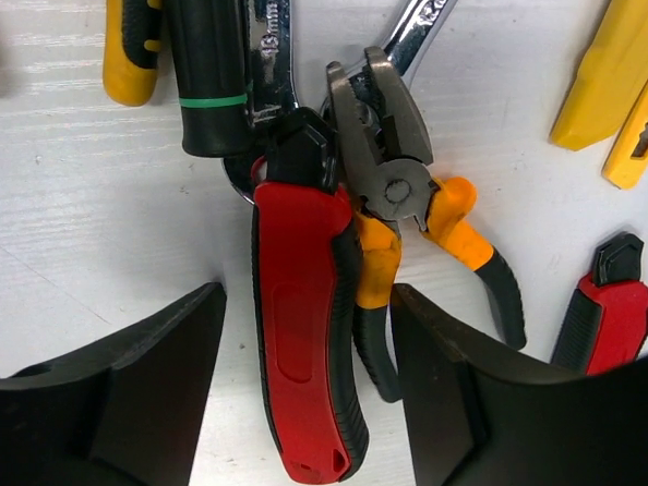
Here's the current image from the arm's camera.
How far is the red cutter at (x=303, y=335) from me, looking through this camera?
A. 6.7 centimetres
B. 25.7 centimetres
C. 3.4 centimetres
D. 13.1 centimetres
D
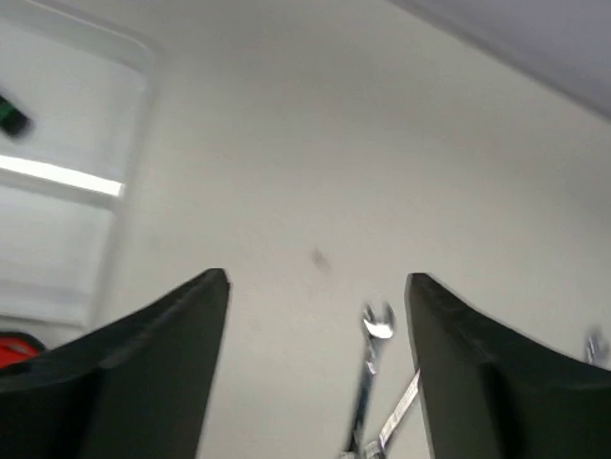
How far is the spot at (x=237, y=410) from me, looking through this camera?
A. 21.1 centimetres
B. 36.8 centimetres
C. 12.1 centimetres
B
